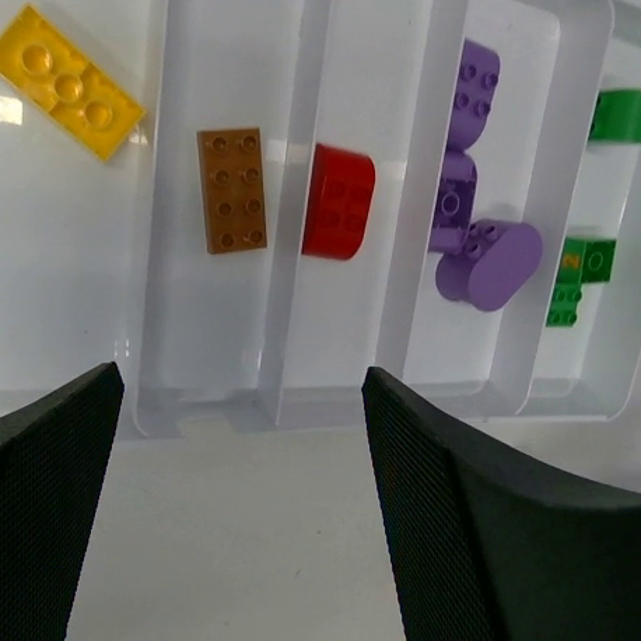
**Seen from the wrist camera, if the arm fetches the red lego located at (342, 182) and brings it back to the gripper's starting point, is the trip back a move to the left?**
yes

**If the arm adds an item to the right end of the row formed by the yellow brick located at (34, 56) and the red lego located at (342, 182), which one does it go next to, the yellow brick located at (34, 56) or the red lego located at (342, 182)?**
the red lego

